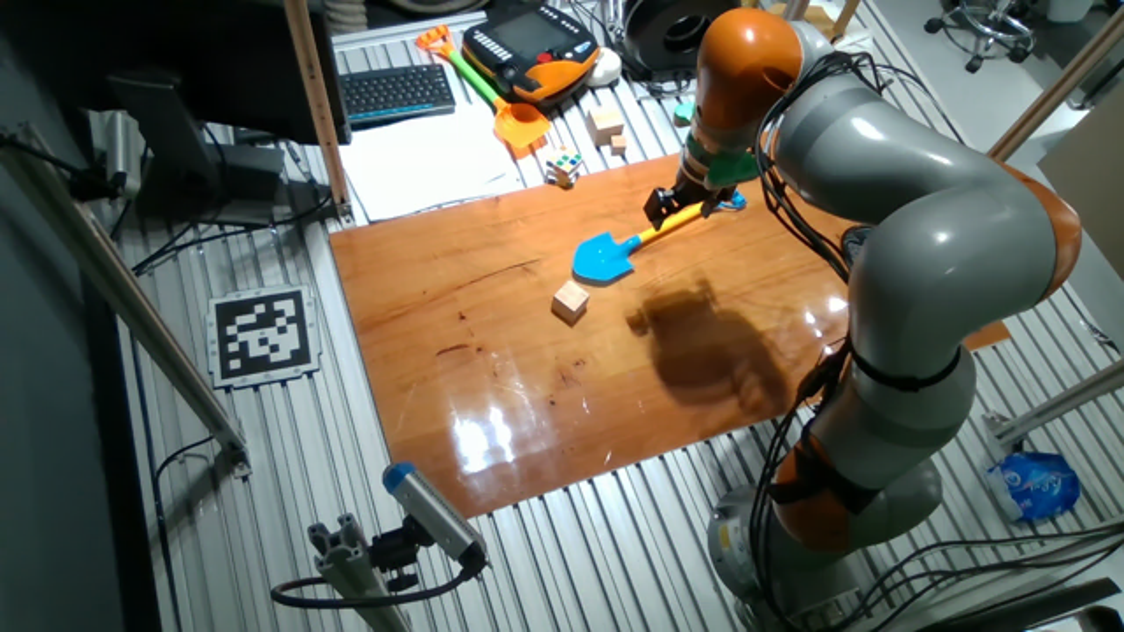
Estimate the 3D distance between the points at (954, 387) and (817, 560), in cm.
30.8
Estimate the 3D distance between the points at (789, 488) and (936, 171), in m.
0.403
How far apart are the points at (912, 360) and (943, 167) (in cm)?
19.7
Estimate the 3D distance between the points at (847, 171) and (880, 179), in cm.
3.4
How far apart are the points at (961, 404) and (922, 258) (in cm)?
20.9
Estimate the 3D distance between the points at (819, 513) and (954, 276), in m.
0.365
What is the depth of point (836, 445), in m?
0.909
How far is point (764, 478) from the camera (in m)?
1.017
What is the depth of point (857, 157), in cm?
81.8
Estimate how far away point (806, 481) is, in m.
0.941
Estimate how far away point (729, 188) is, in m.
1.270
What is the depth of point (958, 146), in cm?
79.9
